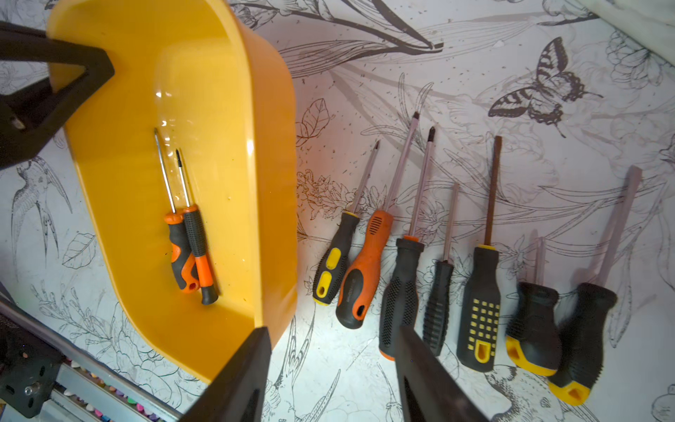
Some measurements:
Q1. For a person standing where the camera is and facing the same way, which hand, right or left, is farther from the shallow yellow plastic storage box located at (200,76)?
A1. right

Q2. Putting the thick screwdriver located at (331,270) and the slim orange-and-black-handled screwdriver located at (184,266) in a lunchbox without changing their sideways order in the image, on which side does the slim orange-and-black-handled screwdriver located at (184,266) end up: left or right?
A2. left

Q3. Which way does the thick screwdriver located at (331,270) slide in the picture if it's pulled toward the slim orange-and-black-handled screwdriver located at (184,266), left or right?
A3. left

